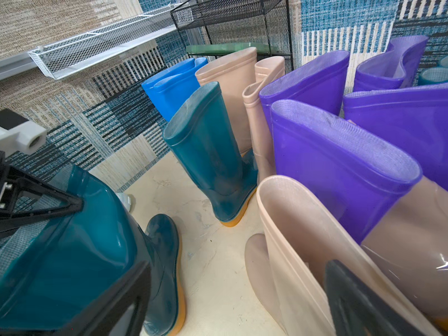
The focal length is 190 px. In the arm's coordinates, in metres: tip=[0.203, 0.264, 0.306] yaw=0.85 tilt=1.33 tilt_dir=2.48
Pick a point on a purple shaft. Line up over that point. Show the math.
Purple shaft: pixel (357, 173)
Going straight down, the gripper lands at: (249, 292)
Offset right in the picture ≈ 0.101 m
Offset up in the picture ≈ 0.087 m
Picture right, in the arm's axes = (cos(yaw), sin(yaw)) = (cos(0.85), sin(0.85)) = (0.660, 0.751)
Picture up, in the arm's axes = (-sin(yaw), cos(yaw)) = (-0.751, 0.660)
Move = offset right × picture right + offset up × picture up = 0.101 × (0.660, 0.751) + 0.087 × (-0.751, 0.660) = (0.001, 0.133) m
New position = tip + move = (0.203, 0.264) + (0.001, 0.133) = (0.204, 0.397) m
Length of the move = √(0.001² + 0.133²) = 0.133 m
Lined up before moving (within 0.02 m)? 0.133 ≥ 0.02, so no
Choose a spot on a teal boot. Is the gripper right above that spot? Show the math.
Teal boot: pixel (197, 133)
Going straight down, the gripper lands at: (249, 292)
Offset right in the picture ≈ -0.078 m
Offset up in the picture ≈ 0.219 m
Picture right, in the arm's axes = (cos(yaw), sin(yaw)) = (cos(0.85), sin(0.85)) = (0.660, 0.751)
Picture up, in the arm's axes = (-sin(yaw), cos(yaw)) = (-0.751, 0.660)
Move = offset right × picture right + offset up × picture up = -0.078 × (0.660, 0.751) + 0.219 × (-0.751, 0.660) = (-0.216, 0.086) m
New position = tip + move = (0.203, 0.264) + (-0.216, 0.086) = (-0.013, 0.350) m
Length of the move = √((-0.216)² + 0.086²) = 0.232 m
Lined up (within 0.02 m)? 0.232 ≥ 0.02, so no
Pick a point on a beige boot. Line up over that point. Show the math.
Beige boot: pixel (268, 76)
Going straight down, the gripper lands at: (249, 292)
Offset right in the picture ≈ 0.047 m
Offset up in the picture ≈ 0.295 m
Picture right, in the arm's axes = (cos(yaw), sin(yaw)) = (cos(0.85), sin(0.85)) = (0.660, 0.751)
Picture up, in the arm's axes = (-sin(yaw), cos(yaw)) = (-0.751, 0.660)
Move = offset right × picture right + offset up × picture up = 0.047 × (0.660, 0.751) + 0.295 × (-0.751, 0.660) = (-0.191, 0.230) m
New position = tip + move = (0.203, 0.264) + (-0.191, 0.230) = (0.012, 0.494) m
Length of the move = √((-0.191)² + 0.230²) = 0.299 m
Lined up before moving (within 0.02 m)? 0.299 ≥ 0.02, so no
